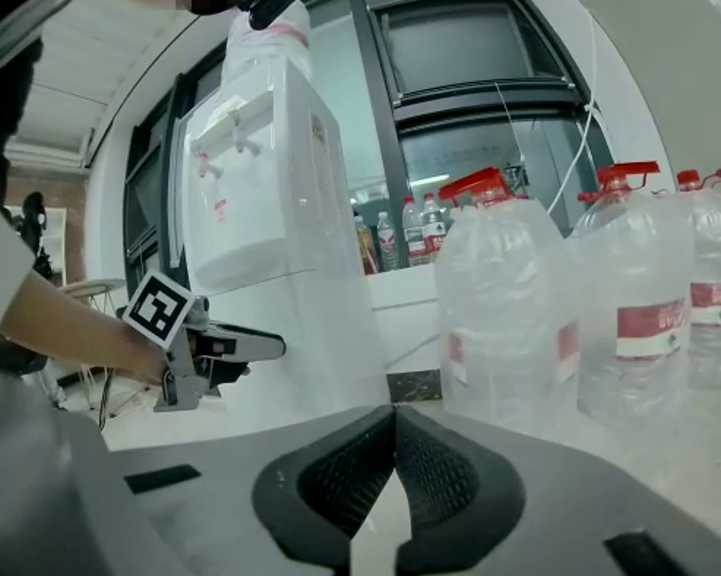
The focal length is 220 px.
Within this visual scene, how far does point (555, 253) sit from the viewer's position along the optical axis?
0.771 feet

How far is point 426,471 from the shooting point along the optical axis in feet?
0.24

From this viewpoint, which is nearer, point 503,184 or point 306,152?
point 503,184

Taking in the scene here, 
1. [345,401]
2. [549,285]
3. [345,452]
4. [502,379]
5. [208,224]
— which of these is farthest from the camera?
[208,224]

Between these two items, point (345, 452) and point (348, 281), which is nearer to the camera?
point (345, 452)

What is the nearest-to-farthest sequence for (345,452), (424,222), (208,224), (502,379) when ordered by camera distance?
(345,452), (502,379), (208,224), (424,222)

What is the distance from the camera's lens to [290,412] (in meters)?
0.37

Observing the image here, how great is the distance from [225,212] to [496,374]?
56.5cm

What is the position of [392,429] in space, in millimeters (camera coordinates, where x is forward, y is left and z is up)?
(94, -14, -68)

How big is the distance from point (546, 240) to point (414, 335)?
39.8cm

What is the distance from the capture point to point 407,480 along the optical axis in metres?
0.08

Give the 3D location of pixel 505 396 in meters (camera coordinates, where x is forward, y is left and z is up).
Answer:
(0.265, -0.213, -0.165)

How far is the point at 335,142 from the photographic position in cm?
54.9

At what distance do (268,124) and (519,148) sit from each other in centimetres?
104.8

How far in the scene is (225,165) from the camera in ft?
1.35

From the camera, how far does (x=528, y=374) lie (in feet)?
0.78

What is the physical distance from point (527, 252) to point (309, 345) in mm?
353

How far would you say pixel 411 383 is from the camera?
22.55 inches

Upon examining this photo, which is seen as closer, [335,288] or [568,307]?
[568,307]

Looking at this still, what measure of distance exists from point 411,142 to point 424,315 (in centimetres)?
81.0

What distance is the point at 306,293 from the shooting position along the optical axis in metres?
0.35

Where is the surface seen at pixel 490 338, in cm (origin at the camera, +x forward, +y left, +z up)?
(27.6, -18.4, -7.2)

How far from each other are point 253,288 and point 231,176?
24.6cm
